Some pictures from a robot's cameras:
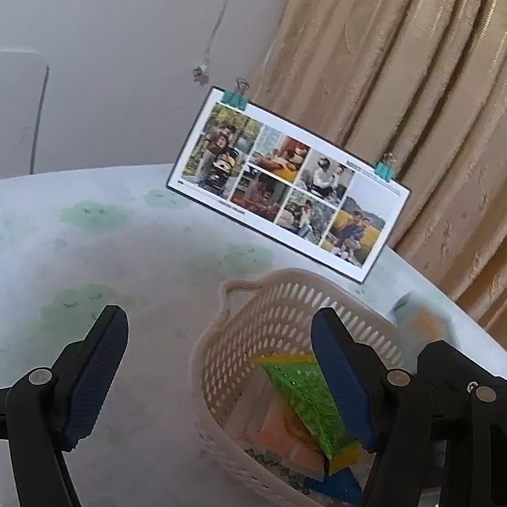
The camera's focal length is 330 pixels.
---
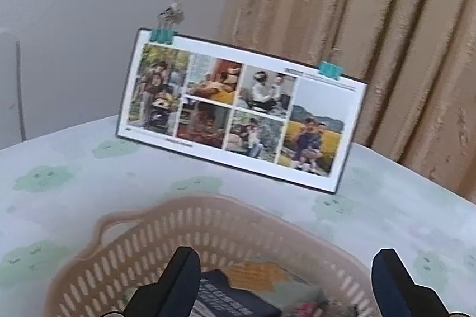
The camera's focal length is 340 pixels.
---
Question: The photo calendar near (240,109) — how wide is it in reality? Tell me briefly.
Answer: About 140 mm, judging by the image.

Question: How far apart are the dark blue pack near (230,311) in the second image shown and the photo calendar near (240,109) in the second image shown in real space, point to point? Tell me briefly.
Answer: They're about 278 mm apart.

